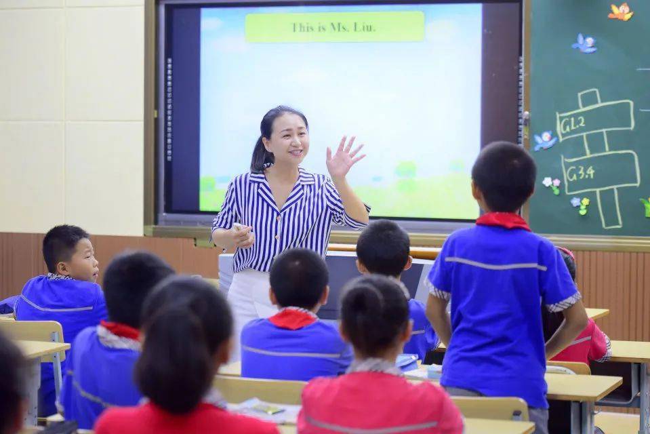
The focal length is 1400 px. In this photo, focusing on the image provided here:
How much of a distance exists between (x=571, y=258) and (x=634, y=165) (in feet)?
8.53

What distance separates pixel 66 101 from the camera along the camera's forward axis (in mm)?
9126

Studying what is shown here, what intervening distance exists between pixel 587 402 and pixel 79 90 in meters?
5.64

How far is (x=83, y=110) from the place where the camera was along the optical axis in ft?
29.8

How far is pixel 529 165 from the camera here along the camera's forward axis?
3650 millimetres

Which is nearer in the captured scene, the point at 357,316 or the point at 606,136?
the point at 357,316

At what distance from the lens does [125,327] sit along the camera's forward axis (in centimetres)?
317

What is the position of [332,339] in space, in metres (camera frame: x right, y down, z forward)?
(0.02, 0.33, 3.73)

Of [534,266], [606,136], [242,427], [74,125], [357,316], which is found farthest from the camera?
[74,125]

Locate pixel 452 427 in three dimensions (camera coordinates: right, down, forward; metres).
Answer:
(0.25, 0.41, 2.74)

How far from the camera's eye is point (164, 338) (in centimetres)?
215

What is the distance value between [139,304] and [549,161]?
16.1 ft

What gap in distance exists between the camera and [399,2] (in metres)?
8.27

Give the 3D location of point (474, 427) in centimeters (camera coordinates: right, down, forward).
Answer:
(34, 48, 320)

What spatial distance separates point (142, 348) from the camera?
220cm

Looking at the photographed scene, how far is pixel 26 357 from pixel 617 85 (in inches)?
250

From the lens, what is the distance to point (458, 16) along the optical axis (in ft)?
26.6

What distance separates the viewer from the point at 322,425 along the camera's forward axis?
2.78 metres

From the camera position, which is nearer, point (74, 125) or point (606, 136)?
point (606, 136)

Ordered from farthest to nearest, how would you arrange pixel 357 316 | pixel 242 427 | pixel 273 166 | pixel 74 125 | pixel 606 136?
pixel 74 125, pixel 606 136, pixel 273 166, pixel 357 316, pixel 242 427

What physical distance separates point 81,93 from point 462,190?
2.61m

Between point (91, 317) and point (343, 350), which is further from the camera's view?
point (91, 317)

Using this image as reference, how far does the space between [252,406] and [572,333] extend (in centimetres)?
92
